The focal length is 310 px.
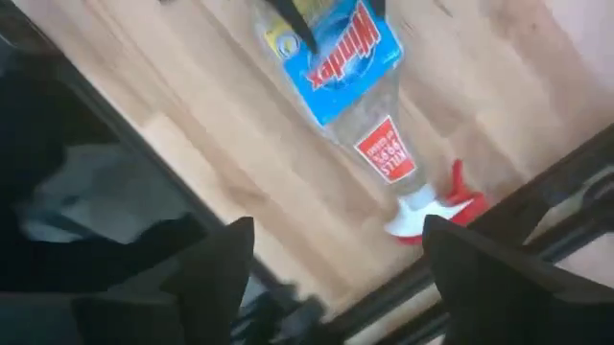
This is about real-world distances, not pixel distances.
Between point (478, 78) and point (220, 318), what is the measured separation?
300mm

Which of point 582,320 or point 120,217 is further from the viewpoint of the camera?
point 120,217

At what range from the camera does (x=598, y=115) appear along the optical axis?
28.2cm

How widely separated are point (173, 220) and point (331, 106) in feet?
0.725

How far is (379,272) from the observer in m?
0.337

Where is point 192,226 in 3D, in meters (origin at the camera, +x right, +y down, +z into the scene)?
(-0.128, 0.057, 0.342)

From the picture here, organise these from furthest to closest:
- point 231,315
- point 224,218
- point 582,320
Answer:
point 224,218 → point 231,315 → point 582,320

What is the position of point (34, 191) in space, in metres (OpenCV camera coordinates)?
(-0.309, 0.018, 0.345)

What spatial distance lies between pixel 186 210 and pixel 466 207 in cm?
29.4

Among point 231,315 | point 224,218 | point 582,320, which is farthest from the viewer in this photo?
point 224,218

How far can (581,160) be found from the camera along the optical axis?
11.03 inches

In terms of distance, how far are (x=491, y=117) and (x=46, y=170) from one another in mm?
466

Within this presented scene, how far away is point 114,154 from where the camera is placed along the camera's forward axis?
12.94 inches

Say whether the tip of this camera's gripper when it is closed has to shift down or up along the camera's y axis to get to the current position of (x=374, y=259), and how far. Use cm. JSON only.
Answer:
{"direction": "down", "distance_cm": 7.3}

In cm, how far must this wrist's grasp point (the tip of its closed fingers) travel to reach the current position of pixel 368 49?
16.5

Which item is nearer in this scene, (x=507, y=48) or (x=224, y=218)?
(x=507, y=48)

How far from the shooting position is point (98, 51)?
304 mm

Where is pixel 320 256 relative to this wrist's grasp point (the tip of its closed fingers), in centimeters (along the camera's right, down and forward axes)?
(0.3, 7.0, 22.9)

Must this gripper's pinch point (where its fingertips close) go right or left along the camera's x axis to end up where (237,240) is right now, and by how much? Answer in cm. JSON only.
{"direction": "left", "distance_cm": 3.0}

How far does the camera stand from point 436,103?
292mm

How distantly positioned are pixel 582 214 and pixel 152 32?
17.41 inches

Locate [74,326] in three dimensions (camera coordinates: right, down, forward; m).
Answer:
(-0.027, 0.017, 0.035)

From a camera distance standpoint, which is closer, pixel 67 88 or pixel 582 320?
pixel 582 320

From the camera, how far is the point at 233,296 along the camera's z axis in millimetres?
85

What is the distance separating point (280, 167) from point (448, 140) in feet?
0.547

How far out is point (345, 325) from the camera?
33.7cm

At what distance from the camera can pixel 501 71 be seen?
0.280 metres
